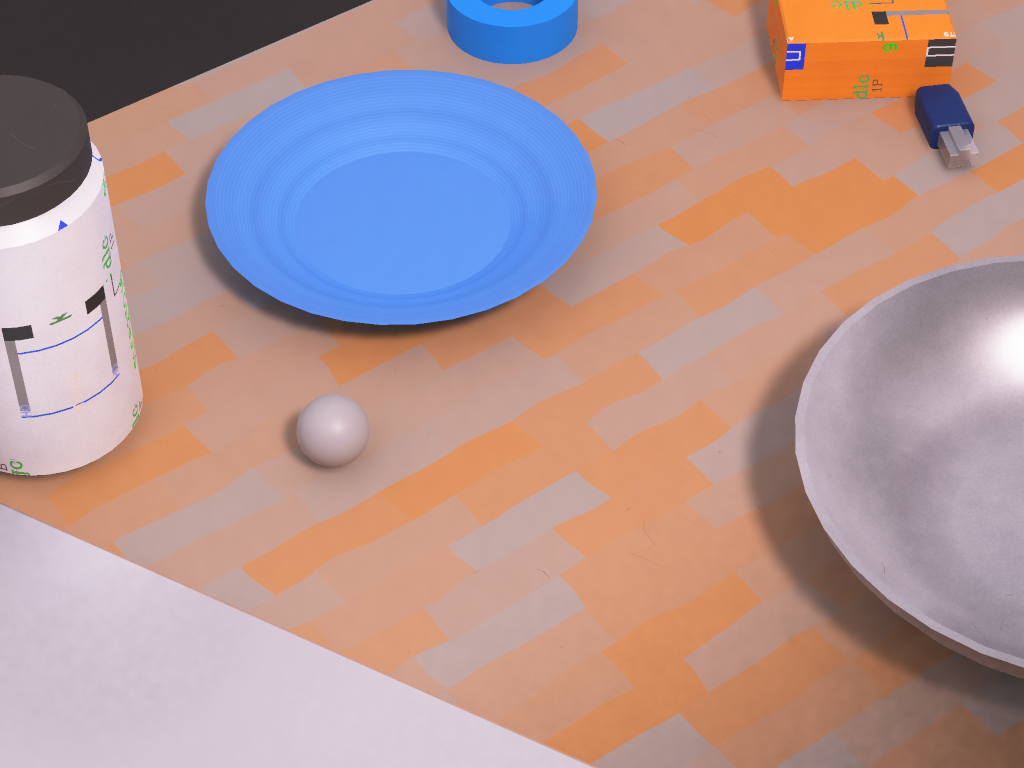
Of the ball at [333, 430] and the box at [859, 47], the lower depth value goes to the ball.
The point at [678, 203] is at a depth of 35 in.
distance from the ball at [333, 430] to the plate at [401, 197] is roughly 6 in
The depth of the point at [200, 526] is 30 in.
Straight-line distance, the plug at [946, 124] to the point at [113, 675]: 16 in.
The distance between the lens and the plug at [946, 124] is 35 in.
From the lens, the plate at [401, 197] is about 34 in away.
